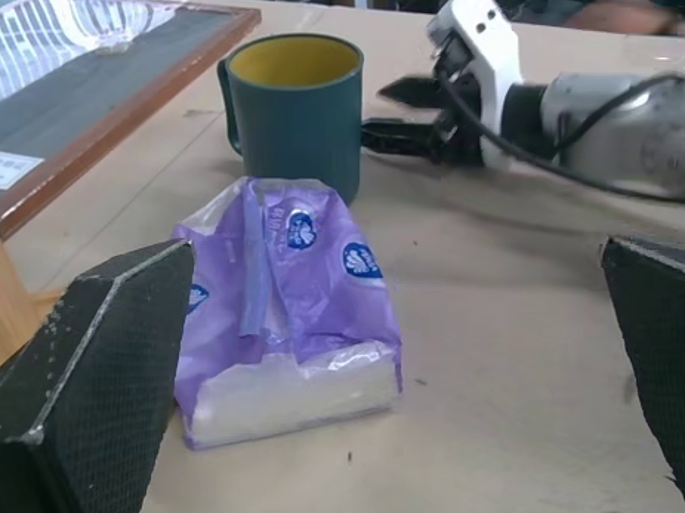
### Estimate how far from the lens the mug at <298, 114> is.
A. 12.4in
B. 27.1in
A

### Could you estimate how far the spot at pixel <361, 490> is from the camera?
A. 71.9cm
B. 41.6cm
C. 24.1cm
C

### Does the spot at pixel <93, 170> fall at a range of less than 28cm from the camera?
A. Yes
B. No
B

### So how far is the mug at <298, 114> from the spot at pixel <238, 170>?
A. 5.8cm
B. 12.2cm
B

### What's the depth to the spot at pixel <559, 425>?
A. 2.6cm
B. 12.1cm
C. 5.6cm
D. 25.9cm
D

